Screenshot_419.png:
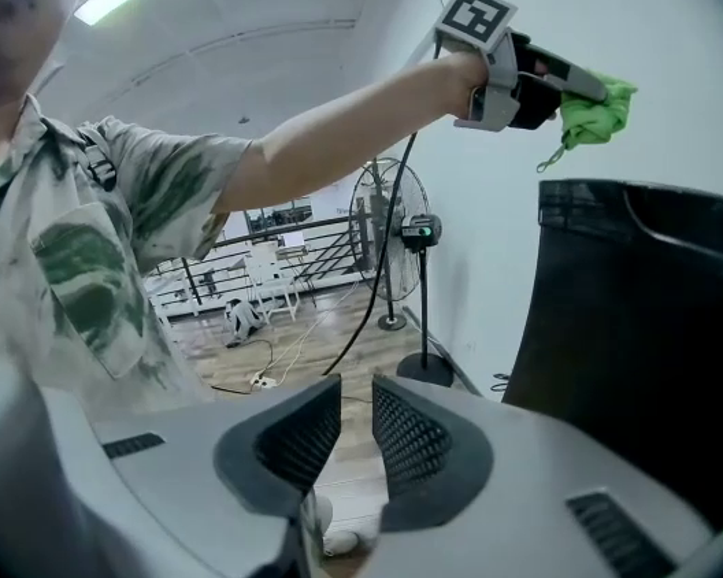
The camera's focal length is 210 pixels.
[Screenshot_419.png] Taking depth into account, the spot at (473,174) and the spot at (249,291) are 300 cm apart.
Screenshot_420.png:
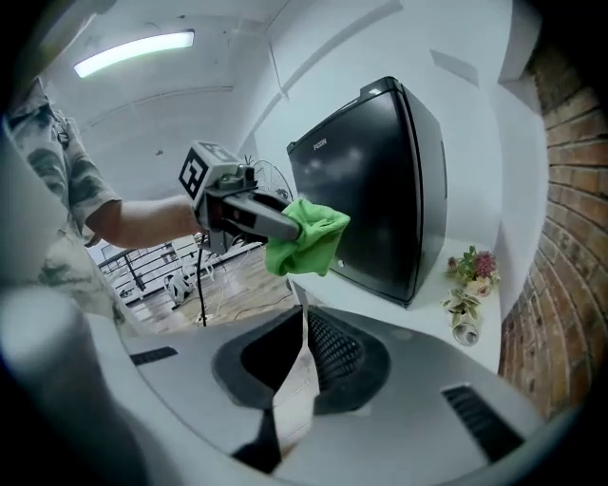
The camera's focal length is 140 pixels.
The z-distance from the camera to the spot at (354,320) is 8 cm.
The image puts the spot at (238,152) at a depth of 257 cm.
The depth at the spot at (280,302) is 149 cm.
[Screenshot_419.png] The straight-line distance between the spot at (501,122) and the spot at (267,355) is 217 cm.
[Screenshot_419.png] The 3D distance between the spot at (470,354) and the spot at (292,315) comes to 197 cm.
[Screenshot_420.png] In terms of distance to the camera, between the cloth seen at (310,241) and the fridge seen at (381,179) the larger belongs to the fridge.
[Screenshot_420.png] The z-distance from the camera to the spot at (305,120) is 105 cm.
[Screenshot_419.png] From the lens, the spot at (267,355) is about 187 cm away.
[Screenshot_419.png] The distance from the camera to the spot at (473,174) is 83 cm.
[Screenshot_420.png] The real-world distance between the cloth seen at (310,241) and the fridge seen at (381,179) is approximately 19 cm.
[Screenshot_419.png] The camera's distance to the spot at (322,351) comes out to 185 cm.
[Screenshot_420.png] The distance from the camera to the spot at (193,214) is 18 cm.
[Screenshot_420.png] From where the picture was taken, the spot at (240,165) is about 19 cm away.
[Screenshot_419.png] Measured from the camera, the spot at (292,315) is 245 cm away.
